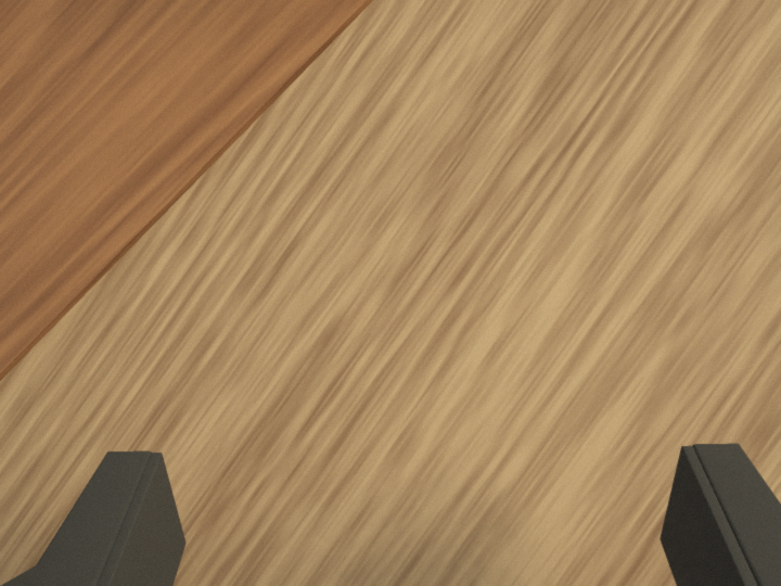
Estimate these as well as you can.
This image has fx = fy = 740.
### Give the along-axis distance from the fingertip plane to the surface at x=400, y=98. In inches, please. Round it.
3

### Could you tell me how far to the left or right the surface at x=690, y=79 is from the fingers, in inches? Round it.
right: 2

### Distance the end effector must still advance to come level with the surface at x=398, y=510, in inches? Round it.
1

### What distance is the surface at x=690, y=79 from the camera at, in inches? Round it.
6

